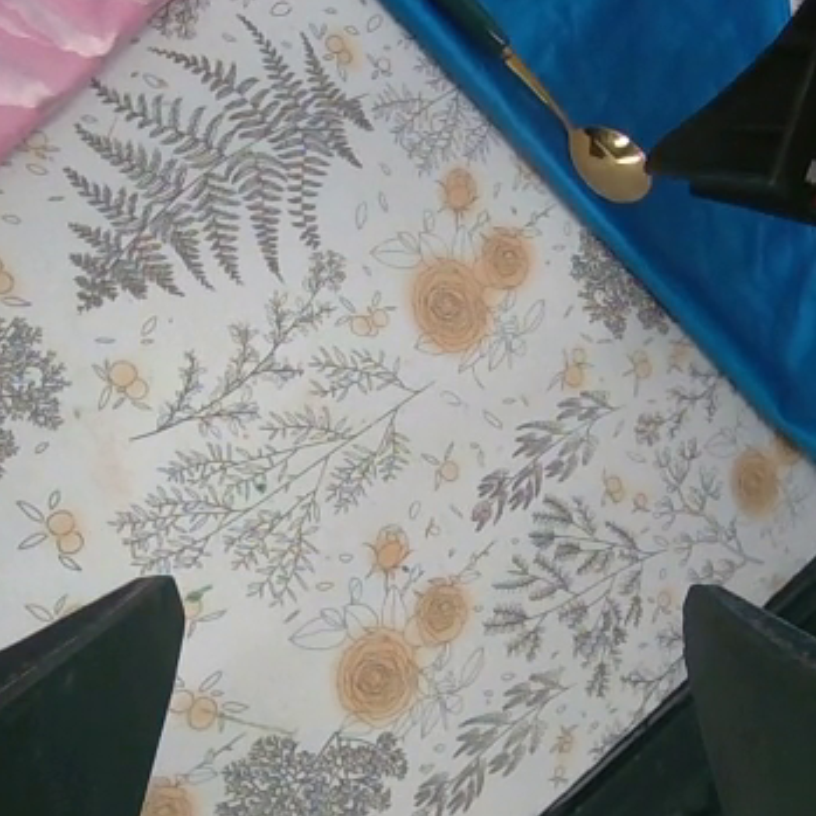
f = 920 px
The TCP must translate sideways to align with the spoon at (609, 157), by 86 mm right.
